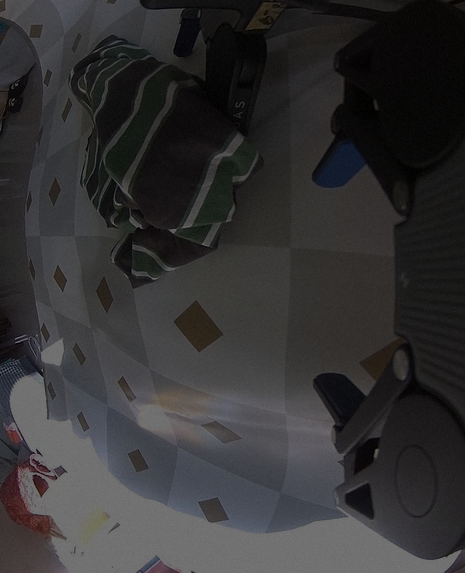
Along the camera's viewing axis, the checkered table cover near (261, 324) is 24.5 cm out.
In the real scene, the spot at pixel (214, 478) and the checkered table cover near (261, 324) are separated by 30.1 cm, point to point.
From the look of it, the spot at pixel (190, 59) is 22.1 cm from the camera.
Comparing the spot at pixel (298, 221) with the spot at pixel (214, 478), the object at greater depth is the spot at pixel (214, 478).
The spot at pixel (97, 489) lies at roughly 51.4 cm from the camera.
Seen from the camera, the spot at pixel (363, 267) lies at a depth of 18.7 cm.
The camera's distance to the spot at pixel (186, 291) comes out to 28.2 cm.
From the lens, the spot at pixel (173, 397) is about 35.6 cm away.
